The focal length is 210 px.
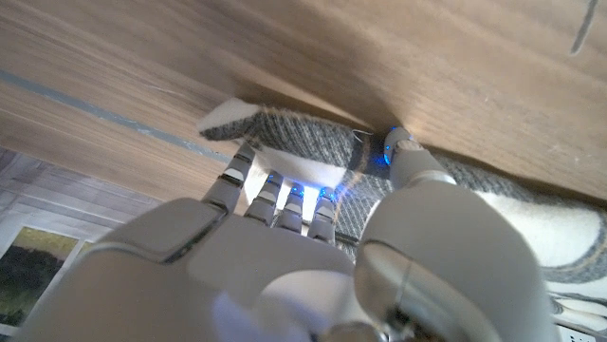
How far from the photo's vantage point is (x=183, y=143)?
0.211 meters

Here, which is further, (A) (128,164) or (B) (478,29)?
(A) (128,164)

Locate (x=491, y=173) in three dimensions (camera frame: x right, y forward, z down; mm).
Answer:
(119, 136, -3)

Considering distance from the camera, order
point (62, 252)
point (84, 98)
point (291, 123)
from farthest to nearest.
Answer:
point (62, 252) → point (84, 98) → point (291, 123)

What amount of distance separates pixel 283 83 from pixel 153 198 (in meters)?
0.412

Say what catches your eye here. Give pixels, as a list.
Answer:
- scarf (303, 138)

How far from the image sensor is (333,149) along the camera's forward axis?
0.424 ft

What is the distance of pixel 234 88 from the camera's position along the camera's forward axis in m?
0.133

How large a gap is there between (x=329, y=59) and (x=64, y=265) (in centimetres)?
51.0

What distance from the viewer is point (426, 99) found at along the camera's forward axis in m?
0.107

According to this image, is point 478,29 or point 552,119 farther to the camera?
point 552,119

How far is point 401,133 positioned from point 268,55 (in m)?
0.083

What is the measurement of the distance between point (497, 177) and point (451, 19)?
103mm

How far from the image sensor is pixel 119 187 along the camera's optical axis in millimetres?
404

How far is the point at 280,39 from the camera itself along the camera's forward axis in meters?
0.103

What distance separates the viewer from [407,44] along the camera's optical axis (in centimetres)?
9.0

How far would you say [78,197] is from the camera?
383 millimetres

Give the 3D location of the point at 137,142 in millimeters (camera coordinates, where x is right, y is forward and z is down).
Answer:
(-185, 231, -37)
